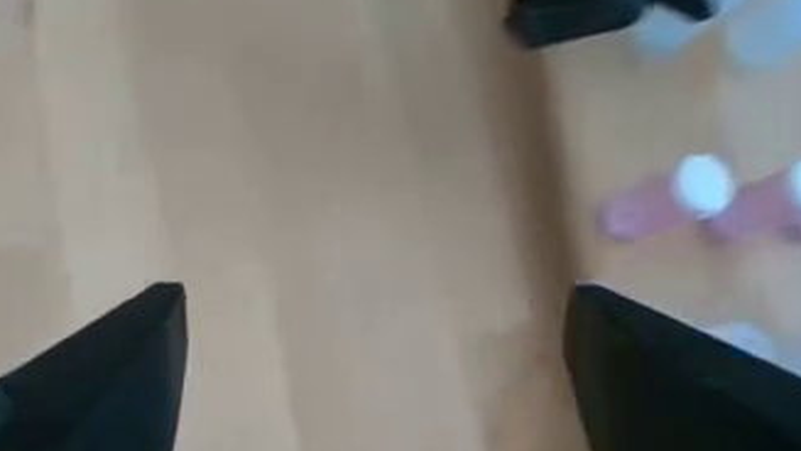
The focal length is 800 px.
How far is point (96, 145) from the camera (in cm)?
38.7
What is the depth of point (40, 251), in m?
0.363
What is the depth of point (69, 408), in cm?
7.0
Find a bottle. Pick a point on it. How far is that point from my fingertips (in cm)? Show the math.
Where the fingertips would meet: pixel (381, 323), depth ≈ 10.9 cm
Bottle: pixel (679, 199), depth ≈ 34.6 cm
Ahead = object depth - fingertip depth = 34.6 - 10.9 = 23.7 cm
Right of the fingertips ≈ 15.3 cm
Down from the fingertips ≈ -1.3 cm
Straight-line distance = sqrt(ahead^2 + right^2 + down^2) = sqrt(23.7^2 + 15.3^2 + (-1.3)^2) = 28.2 cm
